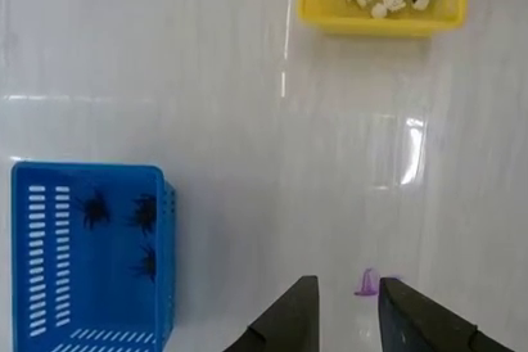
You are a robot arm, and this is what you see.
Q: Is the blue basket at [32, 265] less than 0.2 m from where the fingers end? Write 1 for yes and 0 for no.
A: 0
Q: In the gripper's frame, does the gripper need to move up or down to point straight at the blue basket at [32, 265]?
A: Move down.
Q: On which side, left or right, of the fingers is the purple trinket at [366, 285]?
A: Right, judging by the image.
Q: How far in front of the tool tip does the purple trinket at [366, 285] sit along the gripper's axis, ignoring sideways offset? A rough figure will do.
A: 21 cm along the approach axis.
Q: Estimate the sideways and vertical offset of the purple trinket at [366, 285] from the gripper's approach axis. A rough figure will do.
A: Go 3 cm right and 11 cm down.
